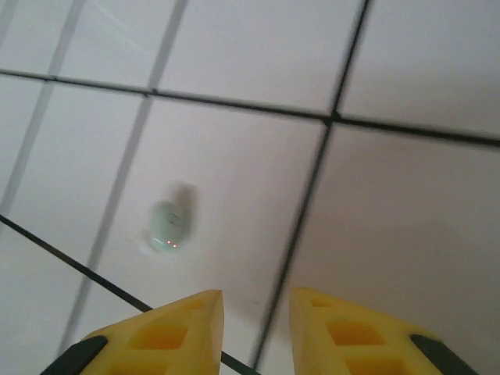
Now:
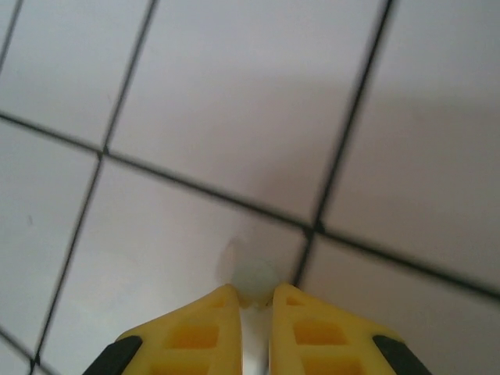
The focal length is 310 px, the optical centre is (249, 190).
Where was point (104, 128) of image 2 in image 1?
[252, 343]
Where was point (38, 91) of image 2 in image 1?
[157, 269]
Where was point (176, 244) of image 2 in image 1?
out of view
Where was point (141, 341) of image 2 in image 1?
on the gripper
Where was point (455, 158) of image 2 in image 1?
out of view
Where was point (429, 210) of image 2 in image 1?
out of view
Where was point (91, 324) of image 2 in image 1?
out of view
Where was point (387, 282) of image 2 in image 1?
out of view
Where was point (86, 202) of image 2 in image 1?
out of view
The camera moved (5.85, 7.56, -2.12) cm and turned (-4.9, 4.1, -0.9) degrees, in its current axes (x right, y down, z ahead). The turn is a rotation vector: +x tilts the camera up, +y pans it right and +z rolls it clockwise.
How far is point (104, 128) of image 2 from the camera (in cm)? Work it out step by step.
Same point in image 1: (252, 343)
Lens distortion: small
With the camera's turn undone = (252, 343) rotated by (4.9, -4.1, 0.9) degrees = (228, 311)
Parallax in y = 311 - 128 = 183 px
Pixels from centre = 311 - 190 = 121 px
Depth = (focal length * move down - pixels from centre * move ahead) / parallax = (310 * 7.56 - 121 * (-2.12)) / 183 = (2343.6 - (-256.52)) / 183 = 2600.12 / 183 = 14.2 cm
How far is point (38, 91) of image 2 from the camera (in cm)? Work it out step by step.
Same point in image 1: (157, 269)
Lens distortion: small
With the camera's turn undone = (157, 269) rotated by (4.9, -4.1, 0.9) degrees = (133, 241)
Parallax in y = 241 - 91 = 150 px
Pixels from centre = 241 - 190 = 51 px
Depth = (focal length * move down - pixels from centre * move ahead) / parallax = (310 * 7.56 - 51 * (-2.12)) / 150 = (2343.6 - (-108.12)) / 150 = 2451.72 / 150 = 16.3 cm
